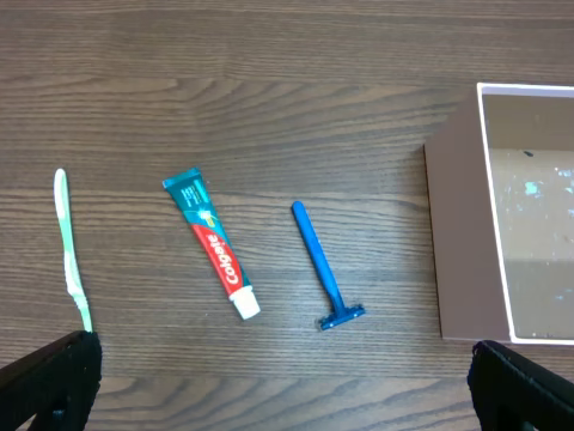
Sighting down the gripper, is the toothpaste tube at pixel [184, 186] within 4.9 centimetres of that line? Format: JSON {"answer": false}
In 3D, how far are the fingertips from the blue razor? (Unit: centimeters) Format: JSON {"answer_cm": 24.4}
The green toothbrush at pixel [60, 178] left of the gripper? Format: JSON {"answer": true}
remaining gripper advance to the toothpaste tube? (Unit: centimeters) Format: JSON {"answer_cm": 25.7}
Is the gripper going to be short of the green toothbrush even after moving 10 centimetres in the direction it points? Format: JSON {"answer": true}
